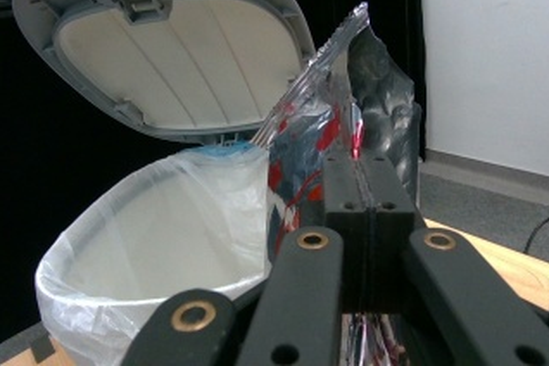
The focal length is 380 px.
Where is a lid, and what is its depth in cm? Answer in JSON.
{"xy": [170, 30], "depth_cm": 25.9}
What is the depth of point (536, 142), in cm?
166.2
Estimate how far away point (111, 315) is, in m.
0.189
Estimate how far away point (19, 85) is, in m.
1.004
